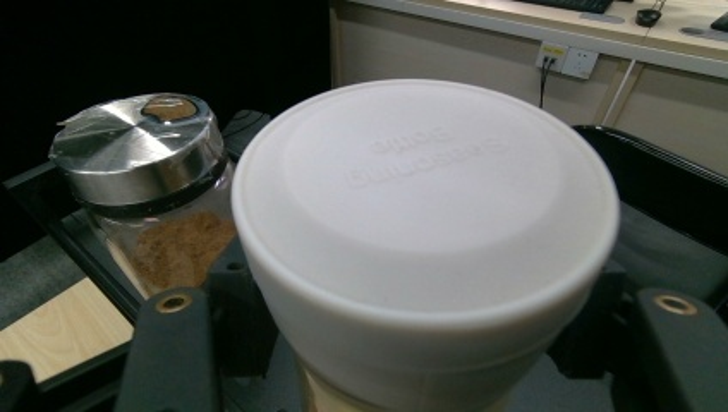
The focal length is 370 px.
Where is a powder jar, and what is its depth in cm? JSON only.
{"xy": [143, 162], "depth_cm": 11.2}
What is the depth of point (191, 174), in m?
0.12
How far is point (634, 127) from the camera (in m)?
1.13
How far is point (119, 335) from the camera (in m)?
0.50
